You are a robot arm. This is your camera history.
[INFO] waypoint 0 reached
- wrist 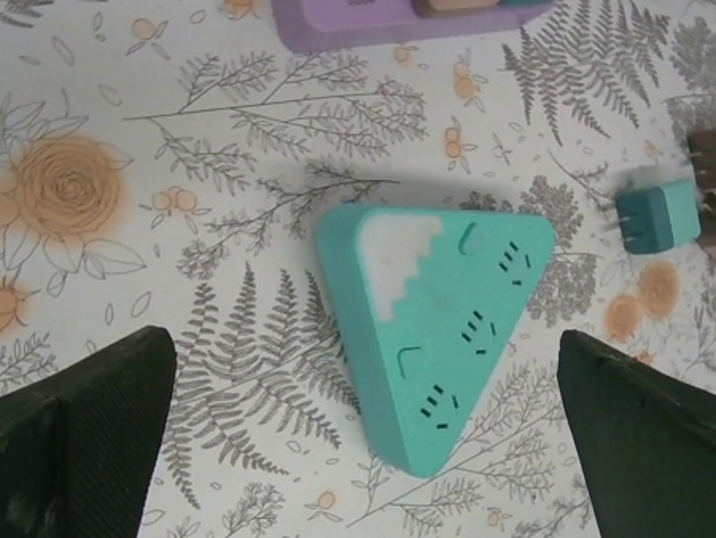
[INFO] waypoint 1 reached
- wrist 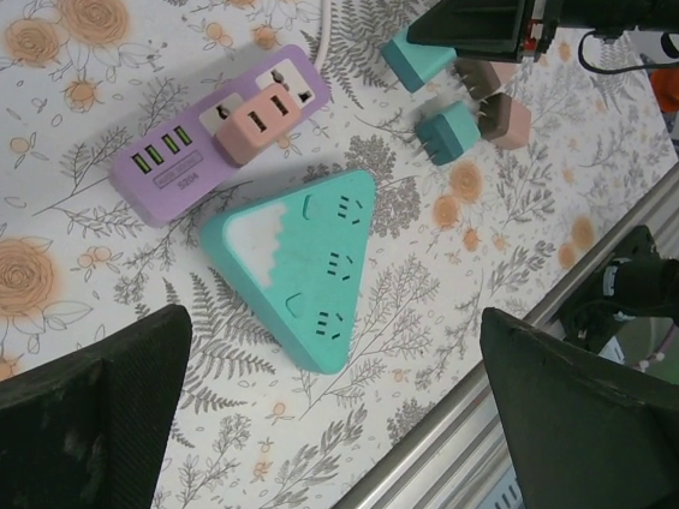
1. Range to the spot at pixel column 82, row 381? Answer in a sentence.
The depth of the spot at pixel column 82, row 381 is 0.087 m.
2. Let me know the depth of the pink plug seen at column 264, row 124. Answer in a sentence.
The pink plug seen at column 264, row 124 sits 0.266 m from the camera.
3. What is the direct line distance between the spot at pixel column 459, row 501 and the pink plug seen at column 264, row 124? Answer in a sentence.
The vector from the spot at pixel column 459, row 501 to the pink plug seen at column 264, row 124 has a length of 0.359 m.
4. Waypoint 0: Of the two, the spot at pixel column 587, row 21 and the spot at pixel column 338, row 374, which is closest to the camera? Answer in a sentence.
Of the spot at pixel column 587, row 21 and the spot at pixel column 338, row 374, the camera is closer to the spot at pixel column 338, row 374.
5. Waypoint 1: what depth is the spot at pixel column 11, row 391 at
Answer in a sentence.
Seen from the camera, the spot at pixel column 11, row 391 lies at a depth of 0.079 m.
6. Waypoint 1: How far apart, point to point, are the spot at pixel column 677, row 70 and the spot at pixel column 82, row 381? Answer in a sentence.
The segment joining the spot at pixel column 677, row 70 and the spot at pixel column 82, row 381 has a length of 0.824 m.
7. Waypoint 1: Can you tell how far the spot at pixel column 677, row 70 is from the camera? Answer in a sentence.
The range from the camera to the spot at pixel column 677, row 70 is 0.662 m.
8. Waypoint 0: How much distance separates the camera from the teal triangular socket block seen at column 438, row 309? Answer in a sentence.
Measured from the camera, the teal triangular socket block seen at column 438, row 309 is 0.293 m away.
